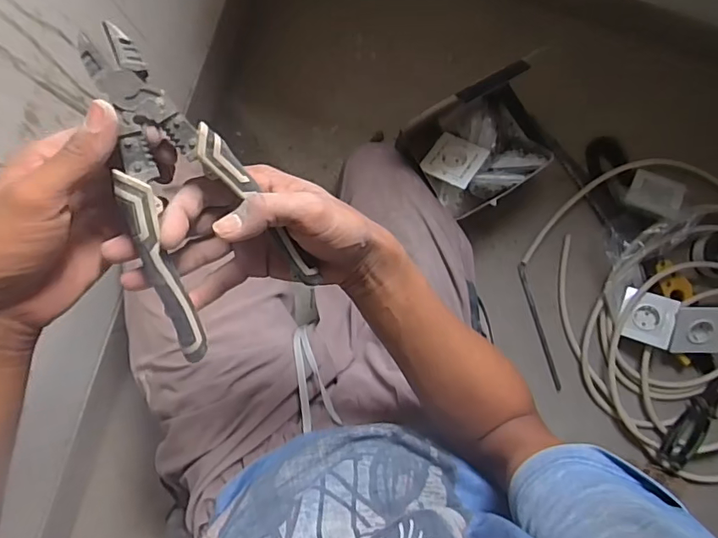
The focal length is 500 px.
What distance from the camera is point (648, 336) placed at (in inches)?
31.87

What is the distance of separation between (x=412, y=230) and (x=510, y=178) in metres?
0.239

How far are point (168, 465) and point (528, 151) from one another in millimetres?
678

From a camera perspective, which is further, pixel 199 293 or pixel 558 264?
pixel 558 264

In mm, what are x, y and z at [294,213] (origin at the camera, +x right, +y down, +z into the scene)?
(-38, -34, 302)

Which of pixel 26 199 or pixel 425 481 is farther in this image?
pixel 425 481

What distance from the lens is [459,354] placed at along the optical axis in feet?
1.337

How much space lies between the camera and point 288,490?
44.2 centimetres

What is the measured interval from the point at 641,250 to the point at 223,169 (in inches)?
30.38

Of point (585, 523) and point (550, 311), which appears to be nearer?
point (585, 523)

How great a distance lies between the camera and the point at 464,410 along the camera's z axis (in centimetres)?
42.2

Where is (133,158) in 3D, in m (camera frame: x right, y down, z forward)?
(-0.123, -0.061, 0.286)

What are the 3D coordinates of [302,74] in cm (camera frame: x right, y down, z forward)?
(-9.6, -34.6, 88.3)

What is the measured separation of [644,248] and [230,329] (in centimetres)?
69.5

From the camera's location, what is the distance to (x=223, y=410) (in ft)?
1.783

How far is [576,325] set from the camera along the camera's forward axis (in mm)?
844

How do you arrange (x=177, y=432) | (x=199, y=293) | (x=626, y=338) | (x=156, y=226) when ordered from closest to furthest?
1. (x=156, y=226)
2. (x=199, y=293)
3. (x=177, y=432)
4. (x=626, y=338)

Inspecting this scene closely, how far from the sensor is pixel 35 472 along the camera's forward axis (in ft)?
2.305

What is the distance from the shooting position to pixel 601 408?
2.763 ft

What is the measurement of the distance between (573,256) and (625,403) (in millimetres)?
273

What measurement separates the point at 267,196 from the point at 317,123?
61.8 centimetres

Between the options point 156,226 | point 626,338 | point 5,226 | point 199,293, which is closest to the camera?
point 5,226

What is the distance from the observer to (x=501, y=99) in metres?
0.803
